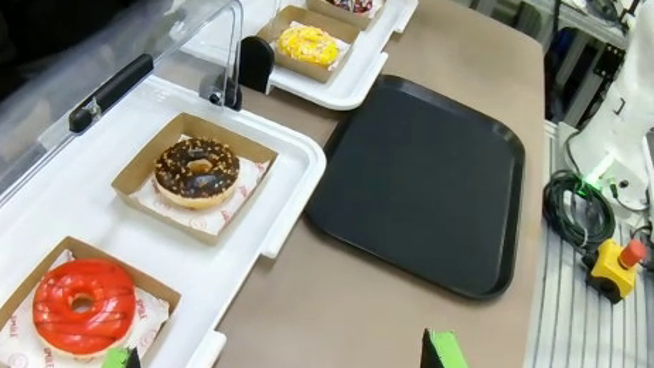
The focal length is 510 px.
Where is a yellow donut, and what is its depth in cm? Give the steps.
Position in the image: (307, 44)
Endpoints: (279, 37), (338, 51)
Size in the image = √((338 - 279)² + (51 - 37)²) = 61 px
Physical size ≈ 8.9 cm
Distance = focal length · physical size / size in the image = 510 · 8.9 / 61 = 74.4 cm
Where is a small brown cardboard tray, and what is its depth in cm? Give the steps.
Position in the image: (132, 179)
Endpoints: (143, 149), (250, 202)
Size in the image = √((250 - 143)² + (202 - 149)²) = 119 px
Physical size ≈ 13.2 cm
Distance = focal length · physical size / size in the image = 510 · 13.2 / 119 = 56.6 cm
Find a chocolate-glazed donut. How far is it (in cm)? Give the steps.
Position in the image: (198, 169)
Endpoints: (155, 173), (238, 173)
Size in the image = 238 - 155 = 83 px
Physical size ≈ 8.9 cm
Distance = focal length · physical size / size in the image = 510 · 8.9 / 83 = 54.7 cm
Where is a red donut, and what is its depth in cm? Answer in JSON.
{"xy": [85, 302], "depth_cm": 42.0}
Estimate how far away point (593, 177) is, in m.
0.747
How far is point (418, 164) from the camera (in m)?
0.634
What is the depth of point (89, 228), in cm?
50.2
